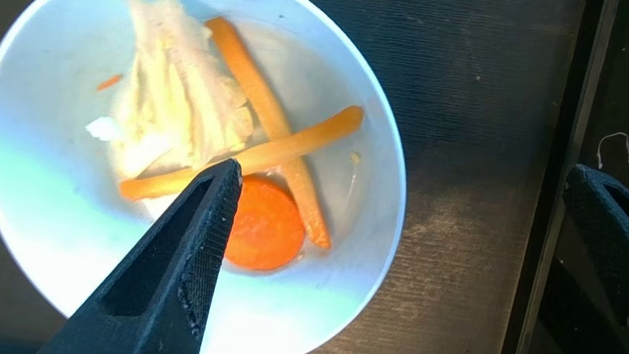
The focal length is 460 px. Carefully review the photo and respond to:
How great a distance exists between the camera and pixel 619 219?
88 mm

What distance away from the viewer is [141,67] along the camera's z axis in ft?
0.551

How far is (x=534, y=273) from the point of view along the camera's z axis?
0.163m

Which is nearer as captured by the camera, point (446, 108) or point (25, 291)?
point (446, 108)

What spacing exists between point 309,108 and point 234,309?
78 mm

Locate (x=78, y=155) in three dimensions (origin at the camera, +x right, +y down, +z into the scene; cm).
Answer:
(-8.3, -0.7, 17.6)

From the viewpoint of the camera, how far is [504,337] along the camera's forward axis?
179mm

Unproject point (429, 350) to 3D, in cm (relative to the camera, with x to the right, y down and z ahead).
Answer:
(4.8, 7.3, 18.7)

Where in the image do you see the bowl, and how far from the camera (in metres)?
(38, 222), 0.164 metres

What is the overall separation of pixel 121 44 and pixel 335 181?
8.5cm

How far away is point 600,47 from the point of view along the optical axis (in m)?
0.145

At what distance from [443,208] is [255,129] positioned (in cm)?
7.5

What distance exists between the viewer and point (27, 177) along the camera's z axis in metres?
0.163

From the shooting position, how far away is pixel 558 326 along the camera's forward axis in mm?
173

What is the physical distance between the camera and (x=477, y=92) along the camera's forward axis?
159mm

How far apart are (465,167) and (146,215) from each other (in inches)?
4.84

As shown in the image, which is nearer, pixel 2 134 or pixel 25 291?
pixel 2 134
